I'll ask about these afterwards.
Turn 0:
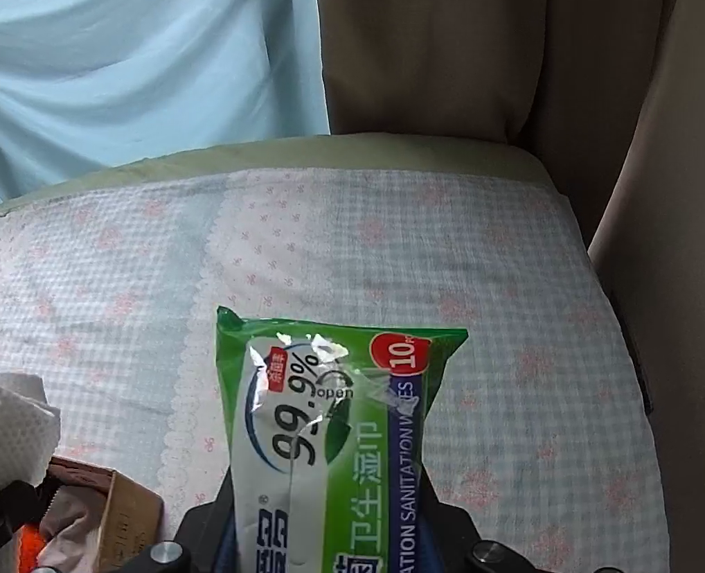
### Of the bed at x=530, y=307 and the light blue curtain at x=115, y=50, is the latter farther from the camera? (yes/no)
yes

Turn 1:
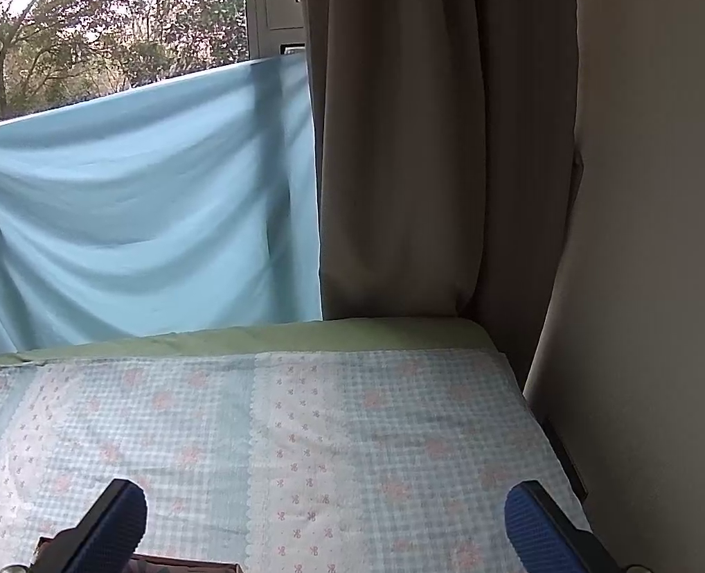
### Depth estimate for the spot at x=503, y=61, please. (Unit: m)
approx. 0.763 m

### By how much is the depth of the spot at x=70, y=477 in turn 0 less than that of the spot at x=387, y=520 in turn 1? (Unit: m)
0.255 m

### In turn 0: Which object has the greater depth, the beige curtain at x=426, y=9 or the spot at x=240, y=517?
the beige curtain at x=426, y=9

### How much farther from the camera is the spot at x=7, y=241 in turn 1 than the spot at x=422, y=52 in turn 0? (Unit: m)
0.379 m

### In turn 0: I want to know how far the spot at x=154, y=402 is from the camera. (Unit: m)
approx. 0.443 m

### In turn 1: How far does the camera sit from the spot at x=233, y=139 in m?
approx. 1.017 m

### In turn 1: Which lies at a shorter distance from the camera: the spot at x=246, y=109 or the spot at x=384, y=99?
the spot at x=384, y=99

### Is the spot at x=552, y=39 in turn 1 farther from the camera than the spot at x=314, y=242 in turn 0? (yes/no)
yes

